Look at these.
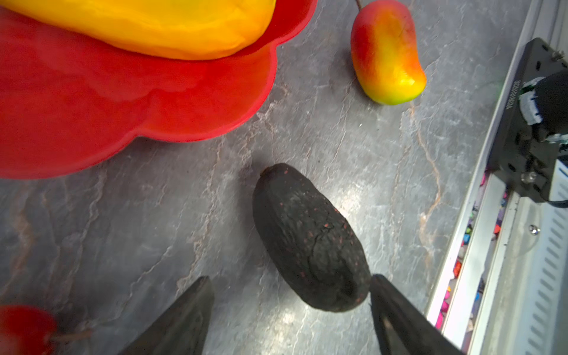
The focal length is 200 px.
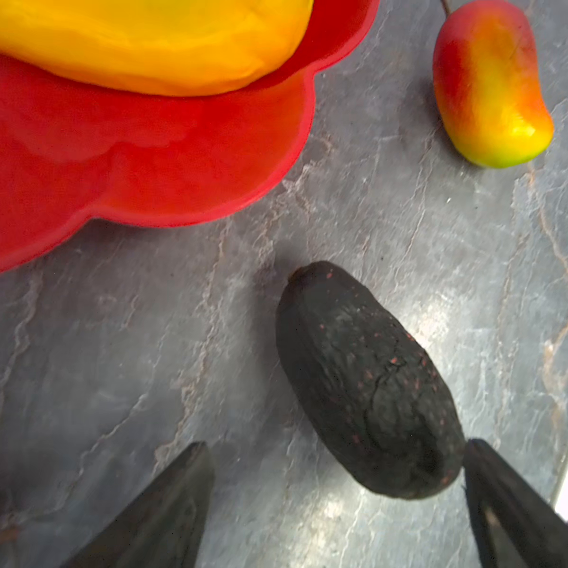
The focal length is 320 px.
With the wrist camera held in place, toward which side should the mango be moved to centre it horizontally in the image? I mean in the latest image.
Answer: left
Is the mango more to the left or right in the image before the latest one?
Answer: right
